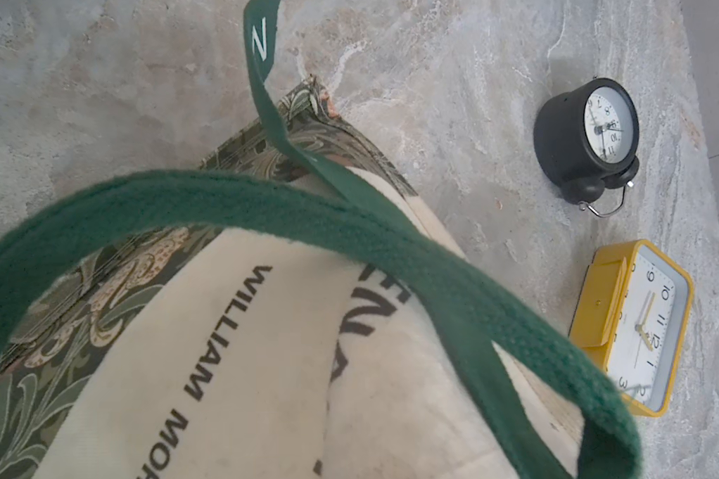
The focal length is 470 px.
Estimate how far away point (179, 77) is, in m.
0.322
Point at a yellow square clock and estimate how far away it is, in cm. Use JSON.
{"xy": [634, 303], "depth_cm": 46.5}
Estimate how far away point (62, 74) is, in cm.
29.4
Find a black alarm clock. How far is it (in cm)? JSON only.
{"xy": [587, 133], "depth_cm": 42.2}
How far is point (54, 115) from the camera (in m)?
0.291
